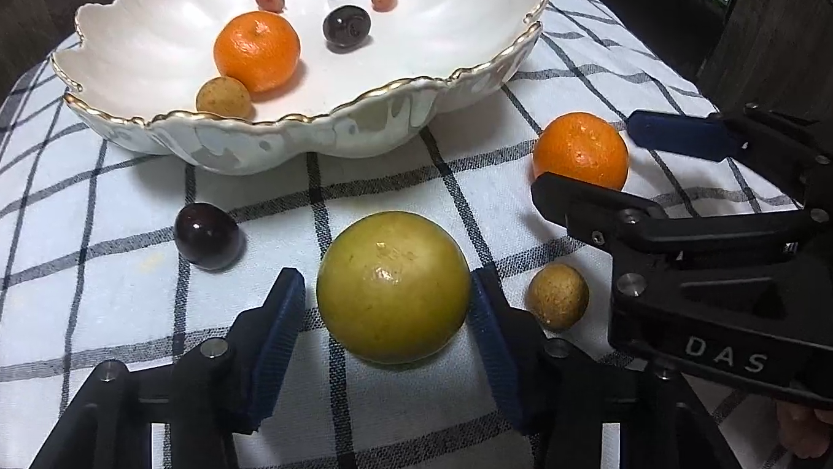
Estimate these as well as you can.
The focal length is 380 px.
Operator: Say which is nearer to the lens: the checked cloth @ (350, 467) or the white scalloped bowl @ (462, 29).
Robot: the checked cloth
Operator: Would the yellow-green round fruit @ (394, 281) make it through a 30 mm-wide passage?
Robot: no
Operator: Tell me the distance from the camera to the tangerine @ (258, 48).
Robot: 173 mm
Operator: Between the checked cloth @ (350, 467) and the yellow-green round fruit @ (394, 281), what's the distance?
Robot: 66 mm
